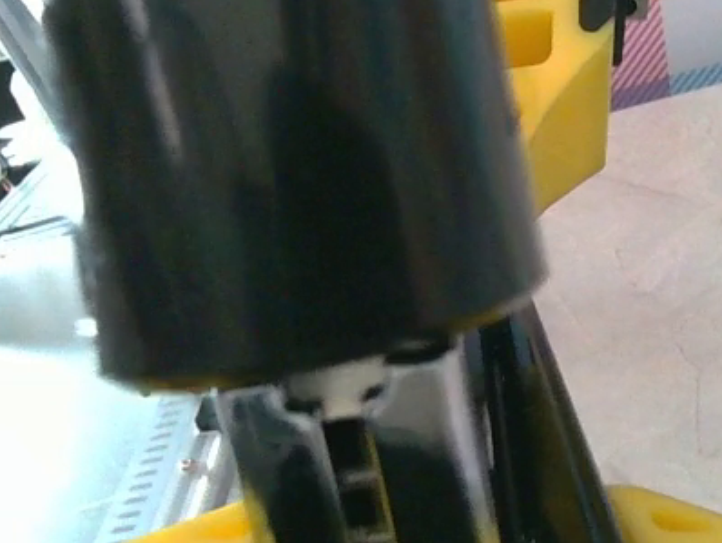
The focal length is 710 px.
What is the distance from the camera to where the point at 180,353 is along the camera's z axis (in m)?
0.052

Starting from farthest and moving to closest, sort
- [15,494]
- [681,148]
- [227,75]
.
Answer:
[681,148] > [15,494] > [227,75]

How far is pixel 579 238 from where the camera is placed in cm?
55.0

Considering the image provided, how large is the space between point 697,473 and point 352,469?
352 millimetres

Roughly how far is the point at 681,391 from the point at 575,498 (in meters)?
0.372

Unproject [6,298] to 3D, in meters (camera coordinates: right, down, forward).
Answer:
(-0.392, 0.030, 0.838)

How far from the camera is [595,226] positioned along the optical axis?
555mm

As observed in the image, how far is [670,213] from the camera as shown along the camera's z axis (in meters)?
0.533

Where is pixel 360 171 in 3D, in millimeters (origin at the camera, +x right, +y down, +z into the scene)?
(0, -7, 50)

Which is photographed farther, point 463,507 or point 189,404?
point 189,404

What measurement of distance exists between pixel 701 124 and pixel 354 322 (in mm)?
662

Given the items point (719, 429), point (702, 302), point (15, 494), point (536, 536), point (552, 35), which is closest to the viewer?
point (536, 536)

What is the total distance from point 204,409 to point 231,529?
47.7 cm

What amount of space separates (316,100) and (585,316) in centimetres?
45.8

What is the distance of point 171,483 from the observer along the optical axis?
0.496m

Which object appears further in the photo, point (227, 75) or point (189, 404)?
point (189, 404)

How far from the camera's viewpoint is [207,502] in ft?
1.541

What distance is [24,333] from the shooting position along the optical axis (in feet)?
2.484

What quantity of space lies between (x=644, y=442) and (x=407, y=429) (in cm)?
36.7

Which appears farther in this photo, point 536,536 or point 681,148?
point 681,148

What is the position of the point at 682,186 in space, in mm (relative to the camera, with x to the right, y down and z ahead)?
(263, -70, 555)

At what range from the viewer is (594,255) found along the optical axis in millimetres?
526

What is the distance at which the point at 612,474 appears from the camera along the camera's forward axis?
1.224 feet
